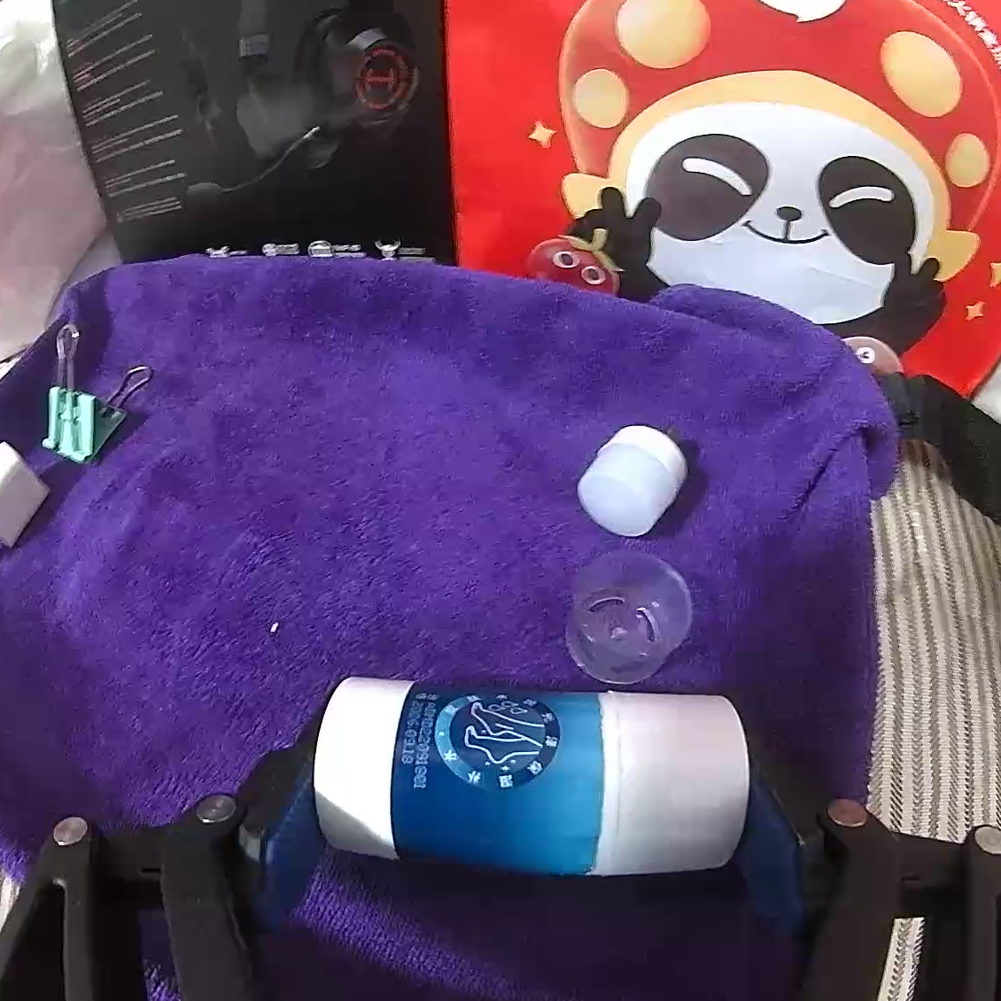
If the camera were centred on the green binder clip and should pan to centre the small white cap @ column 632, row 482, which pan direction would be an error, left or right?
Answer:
Left.
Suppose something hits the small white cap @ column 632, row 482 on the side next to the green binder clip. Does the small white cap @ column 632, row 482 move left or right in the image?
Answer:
Right.
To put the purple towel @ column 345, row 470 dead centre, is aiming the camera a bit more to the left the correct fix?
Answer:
Yes.
